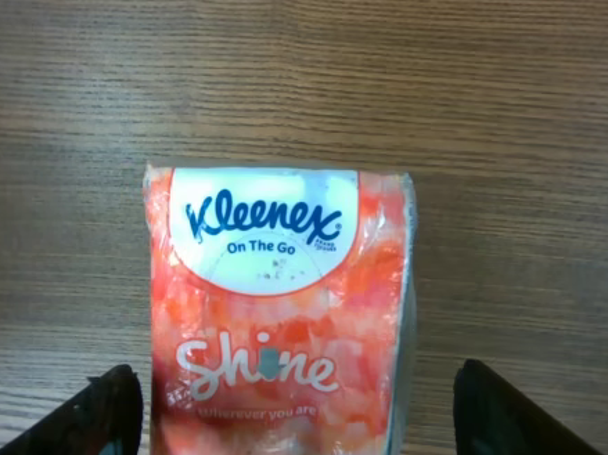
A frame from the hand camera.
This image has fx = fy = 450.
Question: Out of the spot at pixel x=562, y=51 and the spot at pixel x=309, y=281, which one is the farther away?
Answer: The spot at pixel x=562, y=51

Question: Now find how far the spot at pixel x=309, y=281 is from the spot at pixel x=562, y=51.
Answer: 0.169 metres

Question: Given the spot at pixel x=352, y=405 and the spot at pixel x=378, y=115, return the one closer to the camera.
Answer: The spot at pixel x=352, y=405

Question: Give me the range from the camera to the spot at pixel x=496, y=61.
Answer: 0.187 metres

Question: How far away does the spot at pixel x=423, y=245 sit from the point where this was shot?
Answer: 0.197 metres

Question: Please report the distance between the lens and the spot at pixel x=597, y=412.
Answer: 0.204 metres

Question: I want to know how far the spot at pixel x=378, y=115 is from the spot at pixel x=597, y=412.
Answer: 0.167 metres

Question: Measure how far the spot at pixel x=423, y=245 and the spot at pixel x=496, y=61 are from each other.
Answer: 0.082 metres

